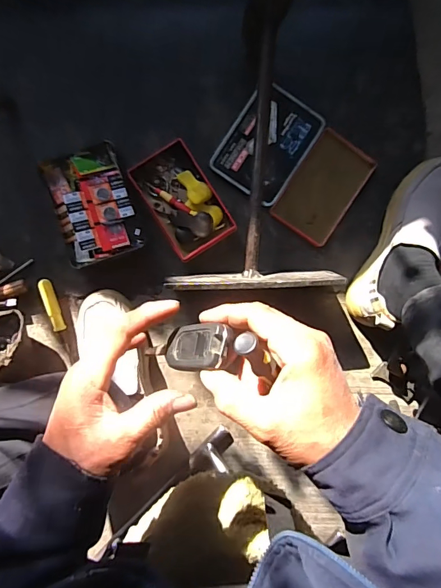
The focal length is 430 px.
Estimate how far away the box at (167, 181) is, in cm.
65.8
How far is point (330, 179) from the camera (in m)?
0.678
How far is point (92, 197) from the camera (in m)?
0.626
